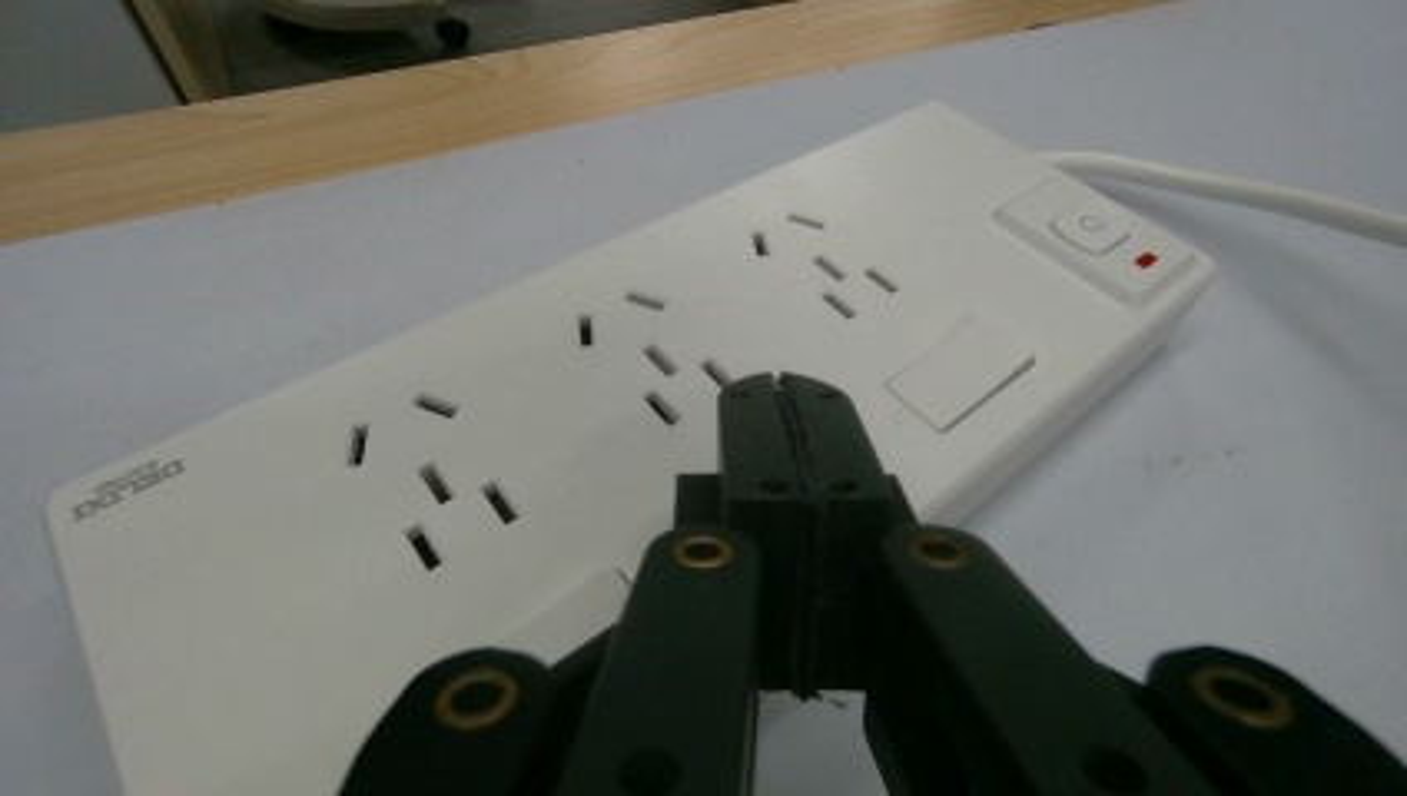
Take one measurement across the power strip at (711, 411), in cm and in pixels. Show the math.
Real size ~ 21.1 cm
Opposite edges: (96, 679), (1150, 222)
Size in pixels = sqrt((1150 - 96)**2 + (679 - 222)**2) = 1149 px
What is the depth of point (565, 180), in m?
0.206
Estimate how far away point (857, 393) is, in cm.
13.1
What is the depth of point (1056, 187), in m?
0.172
